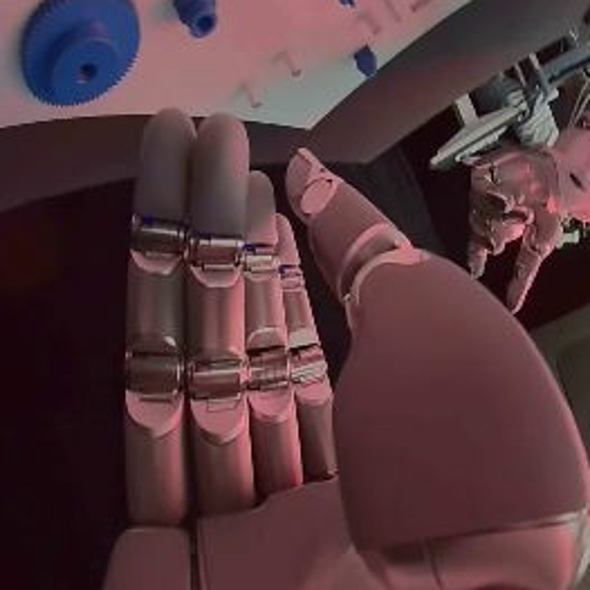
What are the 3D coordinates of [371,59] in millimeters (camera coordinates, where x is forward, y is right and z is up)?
(254, 67, 185)

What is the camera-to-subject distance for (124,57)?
0.12m

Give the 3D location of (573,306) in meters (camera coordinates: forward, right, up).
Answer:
(2.040, 2.590, -0.073)

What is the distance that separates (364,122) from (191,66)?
1.166 feet

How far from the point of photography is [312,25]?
199 millimetres

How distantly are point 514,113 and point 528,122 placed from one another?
0.274 ft

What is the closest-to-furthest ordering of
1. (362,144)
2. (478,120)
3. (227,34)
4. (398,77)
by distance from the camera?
1. (227,34)
2. (398,77)
3. (362,144)
4. (478,120)

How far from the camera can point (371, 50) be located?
0.26 m

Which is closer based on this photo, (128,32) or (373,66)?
(128,32)

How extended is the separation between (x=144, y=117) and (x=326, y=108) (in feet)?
0.72

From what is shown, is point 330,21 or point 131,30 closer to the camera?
point 131,30

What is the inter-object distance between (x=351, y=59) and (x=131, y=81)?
205 millimetres

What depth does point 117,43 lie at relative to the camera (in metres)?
0.11

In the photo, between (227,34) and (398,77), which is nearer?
(227,34)

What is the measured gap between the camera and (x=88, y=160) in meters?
0.20

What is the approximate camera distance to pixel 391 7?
20.3 centimetres

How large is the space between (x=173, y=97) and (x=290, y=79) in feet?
0.36

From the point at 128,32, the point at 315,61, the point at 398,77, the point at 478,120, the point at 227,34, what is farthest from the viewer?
the point at 478,120

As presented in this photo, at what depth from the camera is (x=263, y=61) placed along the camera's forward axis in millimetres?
214

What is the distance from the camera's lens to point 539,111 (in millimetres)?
1041

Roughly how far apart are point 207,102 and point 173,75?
47 millimetres

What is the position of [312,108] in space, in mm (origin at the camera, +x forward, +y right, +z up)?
(329, 16, 175)

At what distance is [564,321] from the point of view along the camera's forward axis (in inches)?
80.49
